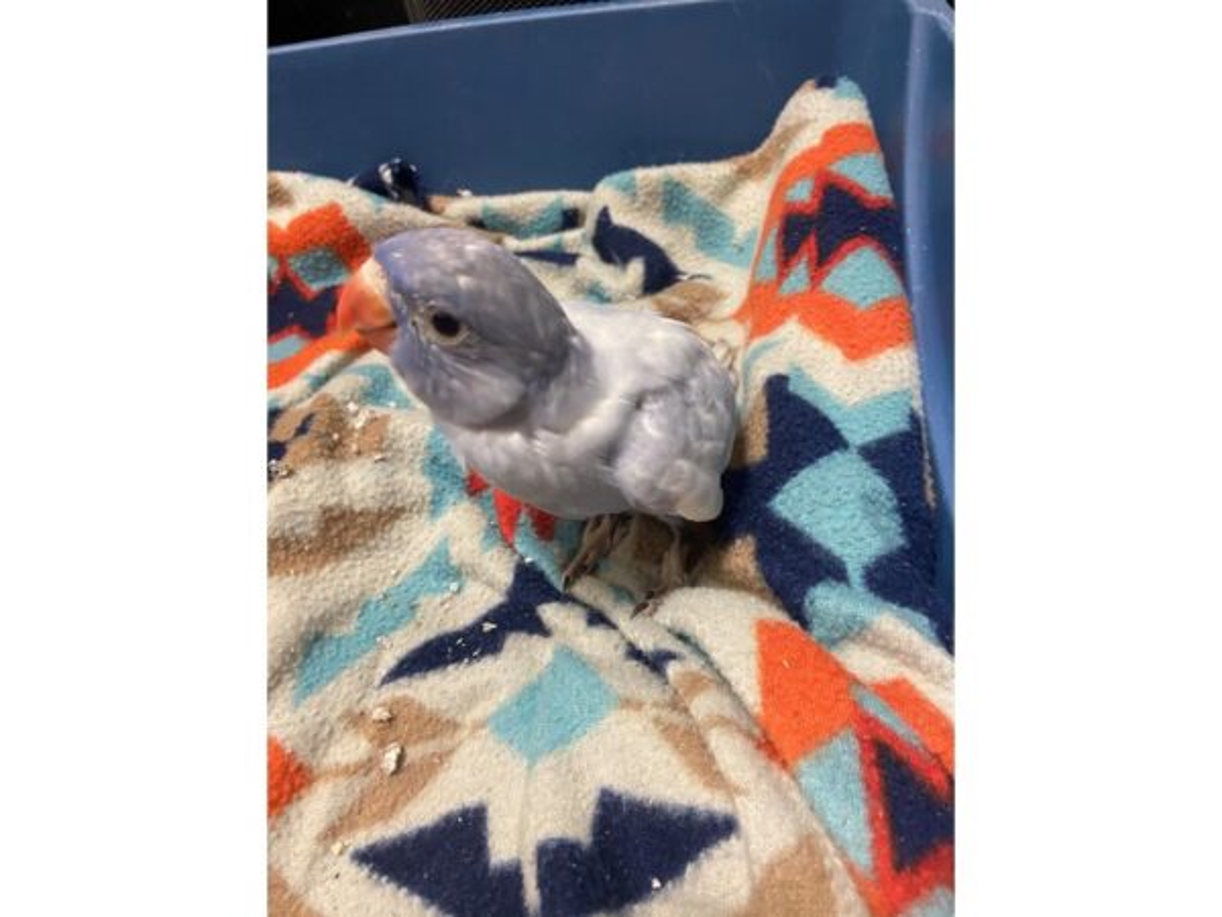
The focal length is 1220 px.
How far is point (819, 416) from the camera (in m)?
0.388
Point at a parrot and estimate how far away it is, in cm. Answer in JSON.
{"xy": [552, 390], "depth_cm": 32.1}
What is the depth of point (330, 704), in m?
0.370
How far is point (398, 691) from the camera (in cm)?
37.9
